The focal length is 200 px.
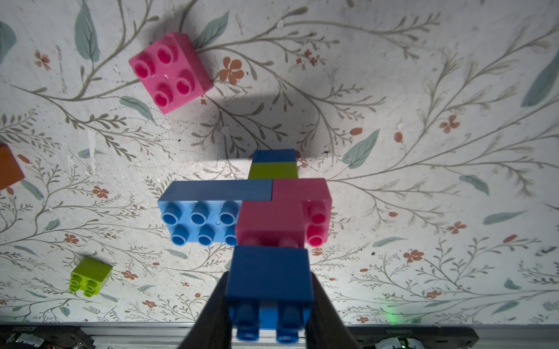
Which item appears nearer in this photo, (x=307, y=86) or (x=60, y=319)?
(x=307, y=86)

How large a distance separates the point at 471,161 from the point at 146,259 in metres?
0.325

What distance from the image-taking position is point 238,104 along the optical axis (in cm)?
13.7

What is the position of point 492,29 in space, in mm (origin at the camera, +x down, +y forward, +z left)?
(-74, 110, -125)

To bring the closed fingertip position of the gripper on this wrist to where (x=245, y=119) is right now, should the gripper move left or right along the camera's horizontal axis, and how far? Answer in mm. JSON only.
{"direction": "left", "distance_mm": 20}

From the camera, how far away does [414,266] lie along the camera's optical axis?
0.695 feet

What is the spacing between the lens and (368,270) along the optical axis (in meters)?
0.218

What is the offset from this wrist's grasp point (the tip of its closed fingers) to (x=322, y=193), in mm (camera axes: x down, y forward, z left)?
(-39, 10, -27)

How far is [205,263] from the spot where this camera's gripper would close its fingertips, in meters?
0.159

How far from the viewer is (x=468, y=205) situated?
169mm

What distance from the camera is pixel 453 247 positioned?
0.194m

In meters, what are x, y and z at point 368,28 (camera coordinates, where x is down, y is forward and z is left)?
(-0.077, 0.112, -0.056)

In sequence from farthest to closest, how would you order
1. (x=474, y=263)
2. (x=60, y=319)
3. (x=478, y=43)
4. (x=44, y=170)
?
1. (x=60, y=319)
2. (x=474, y=263)
3. (x=44, y=170)
4. (x=478, y=43)

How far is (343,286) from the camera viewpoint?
0.235 metres

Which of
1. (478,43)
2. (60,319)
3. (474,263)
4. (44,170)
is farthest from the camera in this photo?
(60,319)

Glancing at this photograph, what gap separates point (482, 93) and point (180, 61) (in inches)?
7.40

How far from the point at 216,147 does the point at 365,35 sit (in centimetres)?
12.0

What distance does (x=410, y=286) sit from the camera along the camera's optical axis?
0.754 ft

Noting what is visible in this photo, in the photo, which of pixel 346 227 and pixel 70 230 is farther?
pixel 70 230

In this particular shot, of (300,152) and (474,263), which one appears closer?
(300,152)

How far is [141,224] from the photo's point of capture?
19.9cm

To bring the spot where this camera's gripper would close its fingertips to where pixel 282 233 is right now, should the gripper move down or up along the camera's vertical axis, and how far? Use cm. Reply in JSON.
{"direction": "up", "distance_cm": 2.5}

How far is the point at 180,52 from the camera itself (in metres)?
0.106

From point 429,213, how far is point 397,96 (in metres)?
0.111

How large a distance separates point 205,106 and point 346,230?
0.535ft

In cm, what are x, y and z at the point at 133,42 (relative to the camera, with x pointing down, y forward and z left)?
(-7.5, 12.1, 8.6)

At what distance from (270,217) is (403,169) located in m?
0.125
